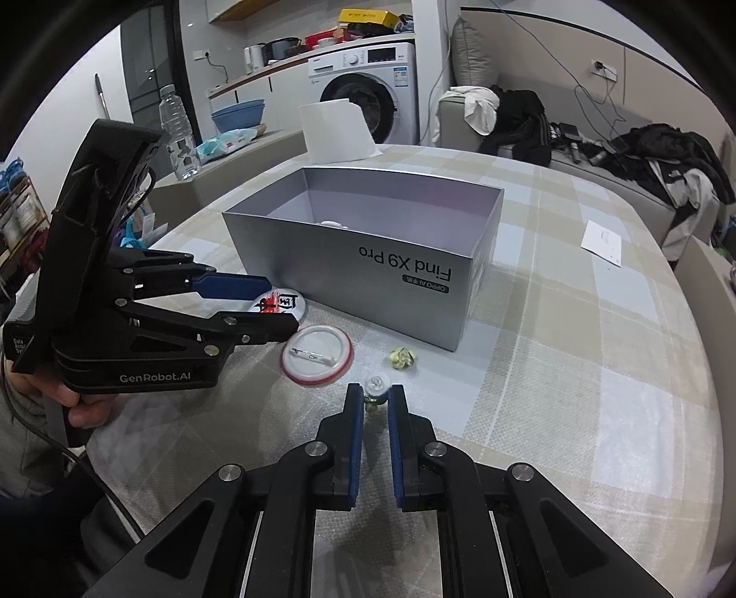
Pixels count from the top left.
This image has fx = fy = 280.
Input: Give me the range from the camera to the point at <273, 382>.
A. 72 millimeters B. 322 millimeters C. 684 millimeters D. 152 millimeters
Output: D
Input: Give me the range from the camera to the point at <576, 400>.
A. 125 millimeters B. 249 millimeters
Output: A
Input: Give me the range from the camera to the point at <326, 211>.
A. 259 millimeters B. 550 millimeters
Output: A
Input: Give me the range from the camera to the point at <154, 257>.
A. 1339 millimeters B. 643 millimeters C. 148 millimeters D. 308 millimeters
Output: C
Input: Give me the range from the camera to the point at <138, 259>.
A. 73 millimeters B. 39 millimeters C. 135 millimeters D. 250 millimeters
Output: C
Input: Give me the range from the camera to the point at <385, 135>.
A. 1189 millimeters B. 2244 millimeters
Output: A
